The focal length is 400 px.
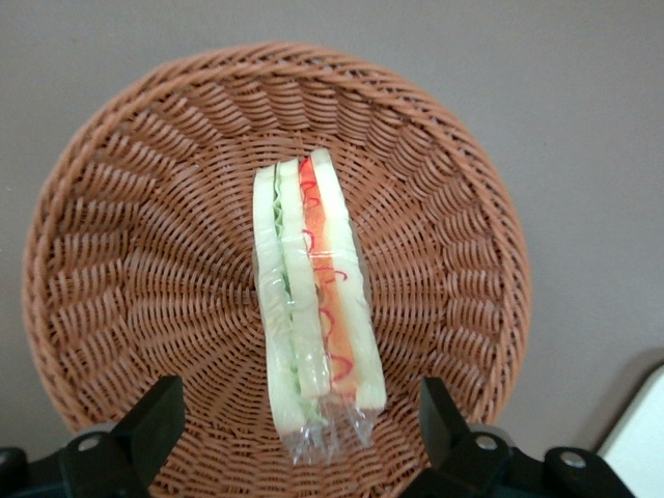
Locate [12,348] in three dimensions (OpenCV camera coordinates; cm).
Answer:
(-23.3, 6.8, 28.9)

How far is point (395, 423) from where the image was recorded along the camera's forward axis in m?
0.272

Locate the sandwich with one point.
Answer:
[311, 301]

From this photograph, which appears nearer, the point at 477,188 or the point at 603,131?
the point at 477,188

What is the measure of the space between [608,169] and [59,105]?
37.5 cm

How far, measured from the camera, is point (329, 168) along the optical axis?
0.696 ft

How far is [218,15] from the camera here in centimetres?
26.1

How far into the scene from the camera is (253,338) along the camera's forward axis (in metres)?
0.278

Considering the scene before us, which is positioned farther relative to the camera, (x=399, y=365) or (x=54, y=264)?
(x=399, y=365)

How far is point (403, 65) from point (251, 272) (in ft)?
0.560

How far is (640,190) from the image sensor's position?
0.277 metres

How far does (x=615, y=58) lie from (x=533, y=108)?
61 mm

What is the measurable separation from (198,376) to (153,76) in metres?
0.193

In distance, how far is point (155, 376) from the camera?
0.929 ft

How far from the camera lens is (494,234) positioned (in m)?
0.224

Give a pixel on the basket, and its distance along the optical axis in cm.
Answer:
[135, 228], 27.0 cm

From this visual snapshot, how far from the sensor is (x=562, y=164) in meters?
0.274

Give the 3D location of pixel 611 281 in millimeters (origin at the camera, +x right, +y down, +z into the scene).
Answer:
(198, 19, 285)
